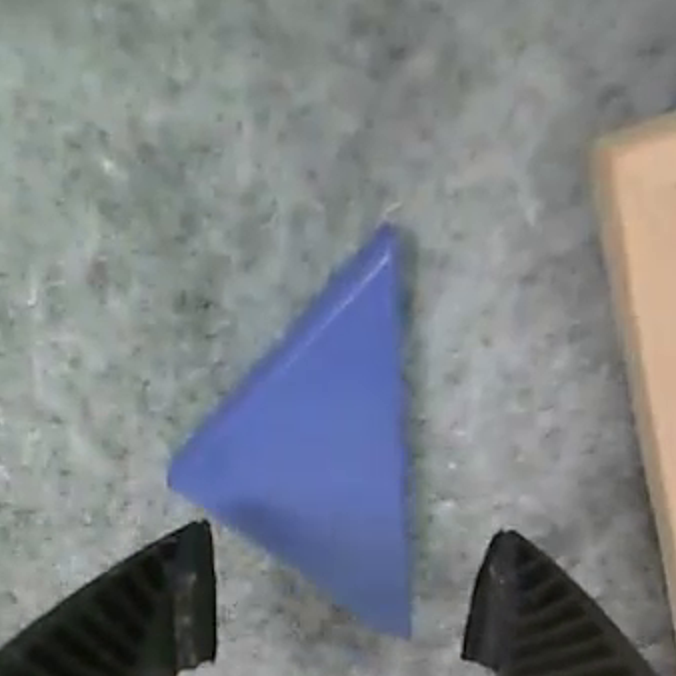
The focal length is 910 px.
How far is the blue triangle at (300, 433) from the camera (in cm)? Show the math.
True span ≈ 3.3 cm
Opposite edges: (191, 438), (403, 430)
Span in pixels = sqrt((403 - 191)^2 + (438 - 430)^2) = 212 px
Depth = focal length * true span / span in pixels = 910 * 3.3 / 212 = 14.2 cm
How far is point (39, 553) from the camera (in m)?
0.152
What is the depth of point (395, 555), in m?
0.150
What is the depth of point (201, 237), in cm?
12.9
